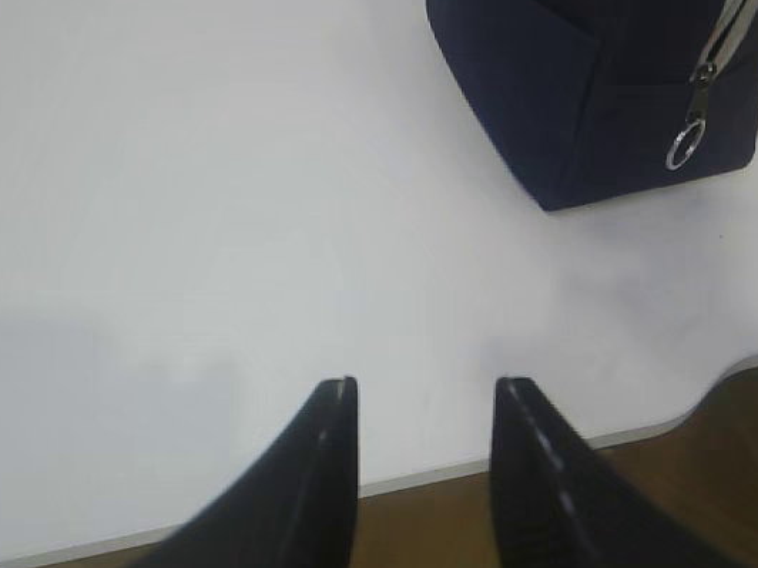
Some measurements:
In which direction and by how much should the end effector translate sideways to align with the lunch bag seen at [626, 54], in cm? Round it. Format: JSON Count right as positive.
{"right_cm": 10}
In the wrist image, what vertical offset does the lunch bag seen at [626, 54] have from the end effector's pointing axis, in cm? Round it. Format: JSON Positive means up.
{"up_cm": 4}
Advance the TCP 10 cm along its approach direction: would it remain short of the lunch bag seen at [626, 54]? Format: JSON
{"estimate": true}
